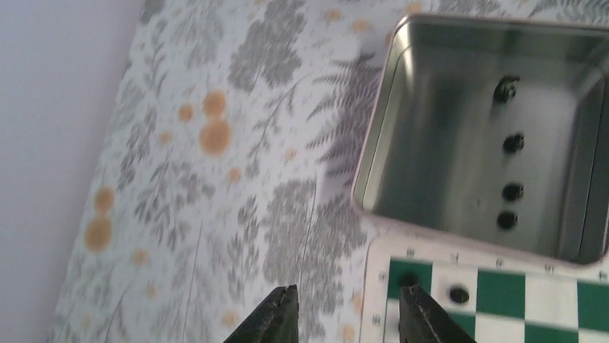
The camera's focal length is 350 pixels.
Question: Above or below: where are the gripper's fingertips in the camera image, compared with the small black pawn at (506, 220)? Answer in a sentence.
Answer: In the camera image, the gripper's fingertips are below the small black pawn at (506, 220).

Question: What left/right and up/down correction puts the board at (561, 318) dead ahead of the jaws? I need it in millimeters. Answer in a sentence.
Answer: It needs 169 millimetres right and 142 millimetres down.

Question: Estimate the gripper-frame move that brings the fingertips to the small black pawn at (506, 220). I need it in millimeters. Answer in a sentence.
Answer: You'd move 136 millimetres right, 84 millimetres down and 181 millimetres forward.

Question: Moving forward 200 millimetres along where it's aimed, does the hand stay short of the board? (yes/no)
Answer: No.

